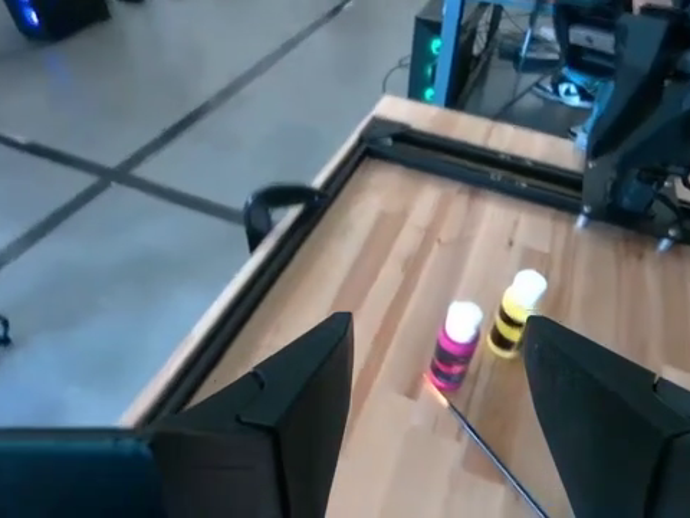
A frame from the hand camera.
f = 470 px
- the pink squeeze bottle located at (x=457, y=346) horizontal side vs hand: Right
- the thin paintbrush located at (x=492, y=453) horizontal side vs hand: Right
- the thin paintbrush located at (x=492, y=453) approach depth from the jaw tips: 21.6 cm
- the thin paintbrush located at (x=492, y=453) vertical displacement from TCP boresight, wrist camera: Down 23.0 cm
- TCP approach offset of the pink squeeze bottle located at (x=457, y=346): 23.6 cm
